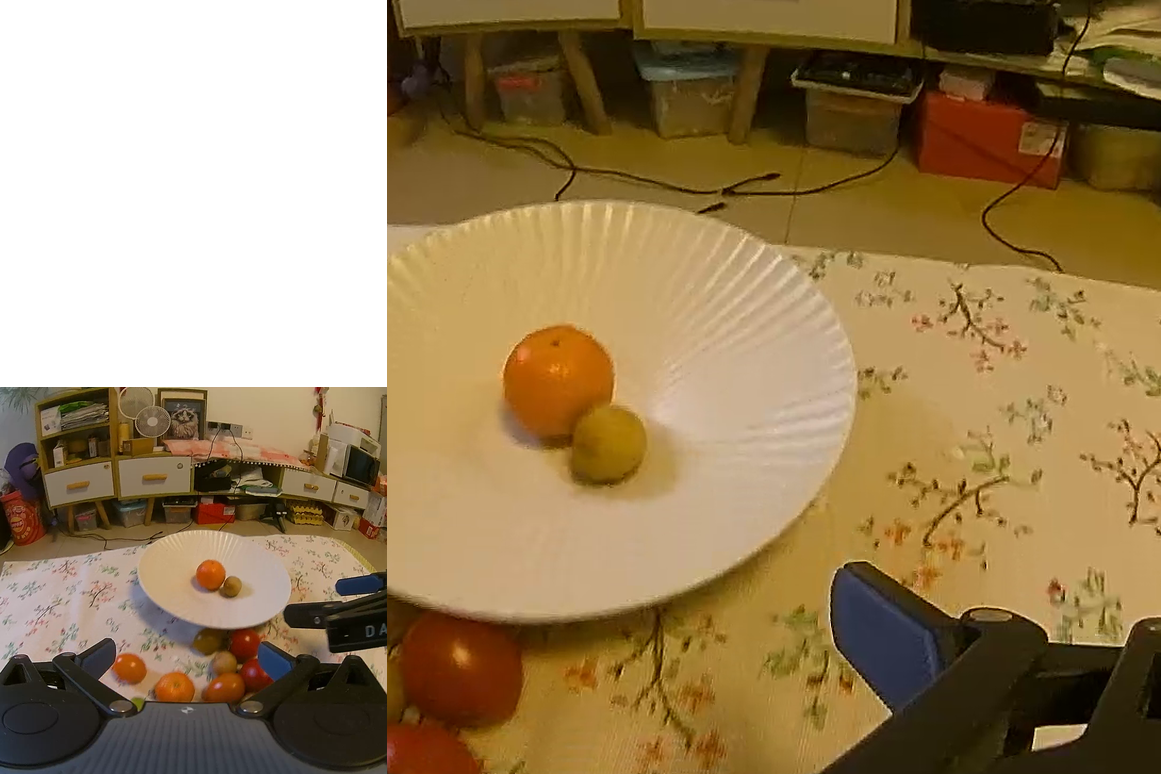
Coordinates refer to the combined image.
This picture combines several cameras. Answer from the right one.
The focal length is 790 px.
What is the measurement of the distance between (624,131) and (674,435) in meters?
1.015

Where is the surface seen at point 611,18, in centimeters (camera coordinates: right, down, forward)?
(-21.0, -52.5, 102.6)

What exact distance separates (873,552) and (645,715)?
94 millimetres

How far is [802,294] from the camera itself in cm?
30.9

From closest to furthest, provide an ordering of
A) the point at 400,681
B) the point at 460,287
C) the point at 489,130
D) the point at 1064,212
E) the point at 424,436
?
1. the point at 400,681
2. the point at 424,436
3. the point at 460,287
4. the point at 1064,212
5. the point at 489,130

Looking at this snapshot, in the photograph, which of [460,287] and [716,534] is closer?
[716,534]

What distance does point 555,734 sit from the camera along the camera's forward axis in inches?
8.28

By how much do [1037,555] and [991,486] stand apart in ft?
0.114

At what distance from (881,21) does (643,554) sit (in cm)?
95.7

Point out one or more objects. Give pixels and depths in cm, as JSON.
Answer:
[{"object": "white plate", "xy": [395, 506], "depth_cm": 23.5}, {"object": "red fruit", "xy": [459, 668], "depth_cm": 19.7}]

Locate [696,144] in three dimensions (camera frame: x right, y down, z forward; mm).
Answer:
(-108, -367, 1168)

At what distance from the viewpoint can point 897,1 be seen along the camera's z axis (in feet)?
3.188

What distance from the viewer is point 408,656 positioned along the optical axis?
0.199 metres

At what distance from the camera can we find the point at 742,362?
30.3cm

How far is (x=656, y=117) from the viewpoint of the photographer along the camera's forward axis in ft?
3.822

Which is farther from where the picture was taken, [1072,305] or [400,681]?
[1072,305]

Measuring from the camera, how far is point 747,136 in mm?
1185

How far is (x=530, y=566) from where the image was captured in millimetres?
225
